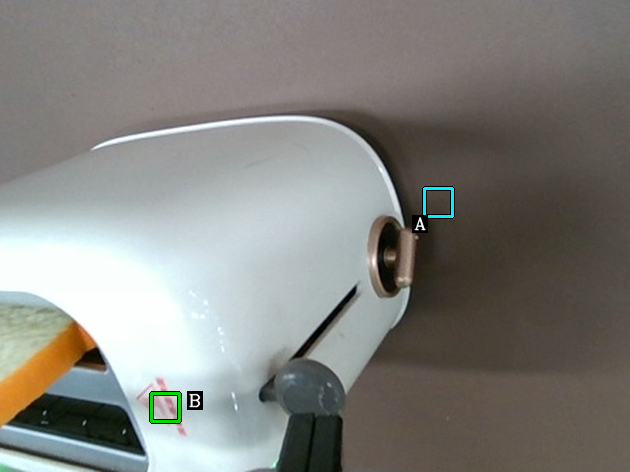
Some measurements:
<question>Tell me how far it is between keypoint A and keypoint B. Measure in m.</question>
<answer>0.169</answer>
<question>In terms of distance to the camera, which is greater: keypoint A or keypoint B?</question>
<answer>keypoint A</answer>
